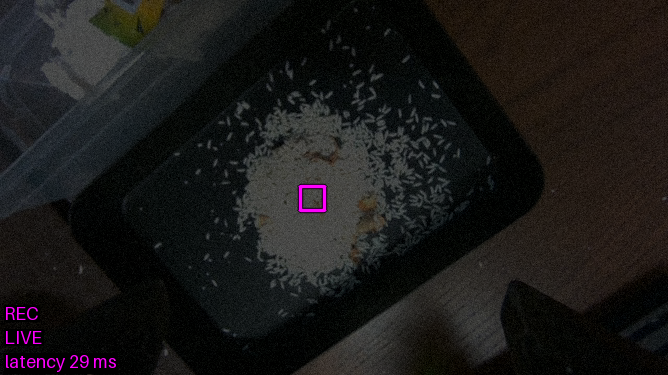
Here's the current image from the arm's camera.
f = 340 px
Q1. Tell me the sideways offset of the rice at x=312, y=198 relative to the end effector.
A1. 0.6 inches left, approximately.

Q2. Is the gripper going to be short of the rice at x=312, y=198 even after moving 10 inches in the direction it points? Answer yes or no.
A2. no

